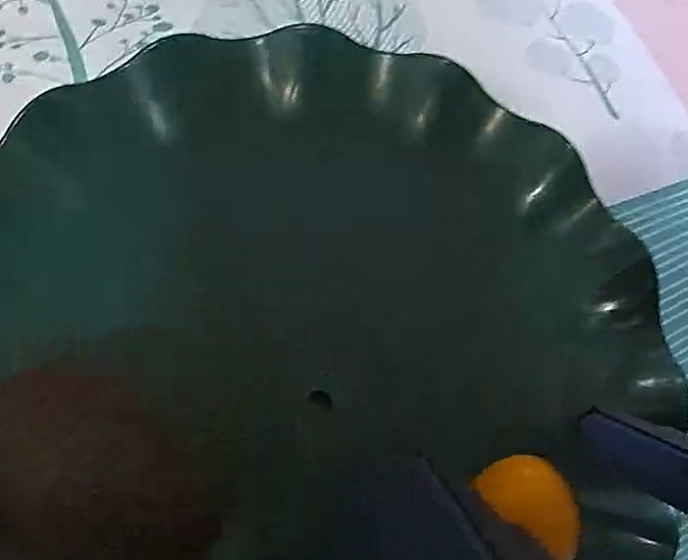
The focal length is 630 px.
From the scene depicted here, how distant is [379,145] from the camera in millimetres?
202

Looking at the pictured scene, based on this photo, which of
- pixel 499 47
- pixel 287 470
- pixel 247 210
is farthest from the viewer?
pixel 499 47

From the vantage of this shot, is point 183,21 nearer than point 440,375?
No

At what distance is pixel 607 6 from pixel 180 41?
0.234m

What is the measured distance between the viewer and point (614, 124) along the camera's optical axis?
0.256 m

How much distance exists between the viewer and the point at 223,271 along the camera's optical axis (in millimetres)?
179

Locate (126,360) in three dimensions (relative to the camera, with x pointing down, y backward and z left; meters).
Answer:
(0.022, -0.163, 0.059)

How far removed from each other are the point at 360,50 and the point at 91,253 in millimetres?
110

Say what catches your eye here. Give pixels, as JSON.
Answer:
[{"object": "round dark brown fruit", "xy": [75, 512]}]

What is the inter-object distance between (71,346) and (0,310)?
0.022 meters

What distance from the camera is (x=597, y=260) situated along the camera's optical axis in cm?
19.7

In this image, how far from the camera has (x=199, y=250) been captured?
17.9 centimetres

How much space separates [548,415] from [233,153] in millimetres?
127

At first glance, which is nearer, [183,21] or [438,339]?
[438,339]

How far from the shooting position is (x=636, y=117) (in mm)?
262

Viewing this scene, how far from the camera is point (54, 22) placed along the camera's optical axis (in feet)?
0.689

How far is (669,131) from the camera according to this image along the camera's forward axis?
10.48 inches

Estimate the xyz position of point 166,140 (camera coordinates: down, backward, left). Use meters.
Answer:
(-0.043, -0.182, 0.053)
